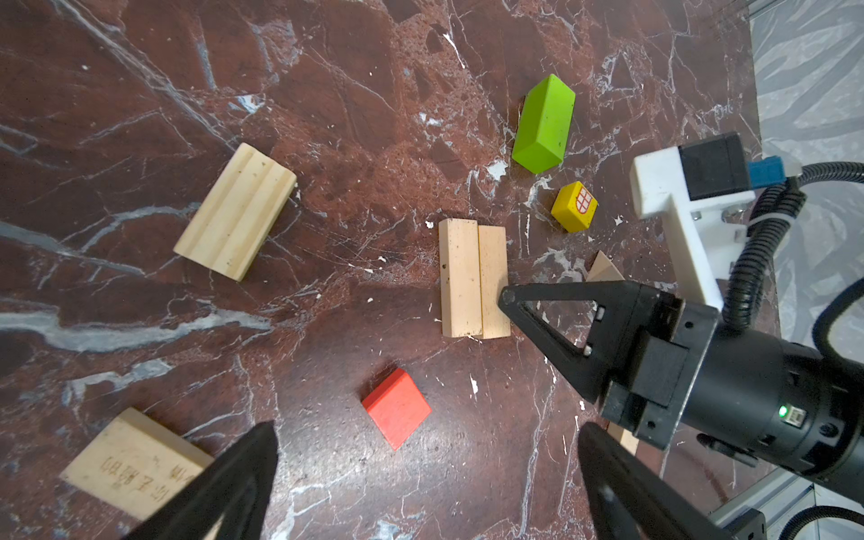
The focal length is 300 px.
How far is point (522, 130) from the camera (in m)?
0.25
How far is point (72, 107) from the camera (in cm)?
13.8
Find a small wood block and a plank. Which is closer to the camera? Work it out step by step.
Small wood block: at (223, 237), depth ~ 14.8 cm
Plank: at (490, 235), depth ~ 22.0 cm
Depths: 14.8 < 22.0
Answer: small wood block
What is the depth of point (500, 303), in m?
0.21
